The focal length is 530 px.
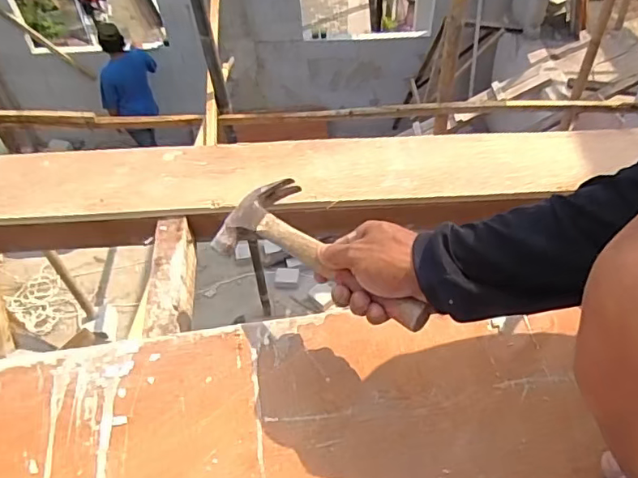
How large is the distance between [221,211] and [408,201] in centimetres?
24.0

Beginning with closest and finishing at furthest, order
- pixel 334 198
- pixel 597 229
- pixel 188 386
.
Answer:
pixel 597 229 → pixel 188 386 → pixel 334 198

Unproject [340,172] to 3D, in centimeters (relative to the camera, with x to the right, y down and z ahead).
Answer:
(3.0, -9.0, 70.8)

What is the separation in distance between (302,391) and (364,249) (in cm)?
17.8

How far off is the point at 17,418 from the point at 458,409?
0.412 meters

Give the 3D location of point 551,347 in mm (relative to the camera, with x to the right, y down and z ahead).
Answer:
(240, 112, 526)

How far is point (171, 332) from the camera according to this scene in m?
0.587

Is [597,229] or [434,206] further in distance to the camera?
[434,206]

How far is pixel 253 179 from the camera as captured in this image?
71.3 centimetres

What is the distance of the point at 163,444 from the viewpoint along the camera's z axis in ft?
1.617

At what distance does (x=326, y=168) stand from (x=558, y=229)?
15.88 inches

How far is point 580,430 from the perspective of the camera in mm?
473

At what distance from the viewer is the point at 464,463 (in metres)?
0.460

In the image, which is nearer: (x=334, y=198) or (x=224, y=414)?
(x=224, y=414)

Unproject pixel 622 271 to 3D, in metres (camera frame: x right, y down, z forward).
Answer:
(0.097, 0.010, 0.162)

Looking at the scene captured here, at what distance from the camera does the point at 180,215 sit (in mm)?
687

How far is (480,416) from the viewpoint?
0.485m

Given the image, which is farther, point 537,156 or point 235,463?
point 537,156

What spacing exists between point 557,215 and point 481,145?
396 millimetres

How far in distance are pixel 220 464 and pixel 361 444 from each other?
12.7 centimetres

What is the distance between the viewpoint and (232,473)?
47.2 centimetres

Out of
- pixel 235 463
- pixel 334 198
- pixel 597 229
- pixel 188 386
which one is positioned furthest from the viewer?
pixel 334 198

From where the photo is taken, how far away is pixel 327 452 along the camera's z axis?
1.560ft
